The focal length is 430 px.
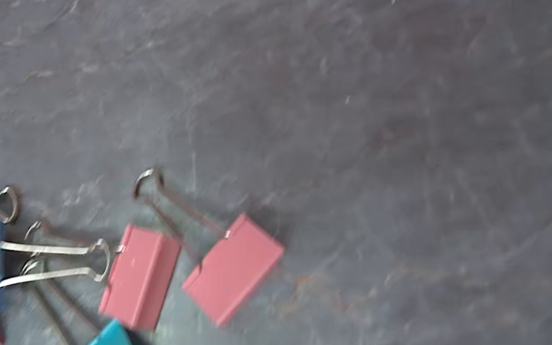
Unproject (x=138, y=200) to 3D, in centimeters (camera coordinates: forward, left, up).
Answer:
(26.1, 8.7, -1.6)

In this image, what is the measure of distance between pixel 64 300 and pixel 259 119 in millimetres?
159

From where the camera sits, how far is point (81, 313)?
0.790ft

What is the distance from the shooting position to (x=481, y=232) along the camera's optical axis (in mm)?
254

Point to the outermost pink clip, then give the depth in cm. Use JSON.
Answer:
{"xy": [232, 270], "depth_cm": 23.2}

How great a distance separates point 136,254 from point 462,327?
0.176 m

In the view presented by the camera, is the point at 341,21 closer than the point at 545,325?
No

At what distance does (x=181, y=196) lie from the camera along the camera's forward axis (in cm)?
26.1

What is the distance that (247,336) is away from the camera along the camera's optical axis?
0.238m

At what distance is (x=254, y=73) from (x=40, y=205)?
6.21 inches

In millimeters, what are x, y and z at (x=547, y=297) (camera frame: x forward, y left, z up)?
(245, -130, -60)

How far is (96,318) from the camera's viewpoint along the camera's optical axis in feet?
0.787

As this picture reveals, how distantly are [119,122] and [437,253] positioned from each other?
19.9 cm

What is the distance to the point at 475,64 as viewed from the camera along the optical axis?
281 millimetres

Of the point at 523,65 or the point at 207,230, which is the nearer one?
the point at 207,230

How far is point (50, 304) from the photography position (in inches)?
9.53

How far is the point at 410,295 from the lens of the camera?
9.63 inches

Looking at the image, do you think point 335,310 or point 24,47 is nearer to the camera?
point 335,310
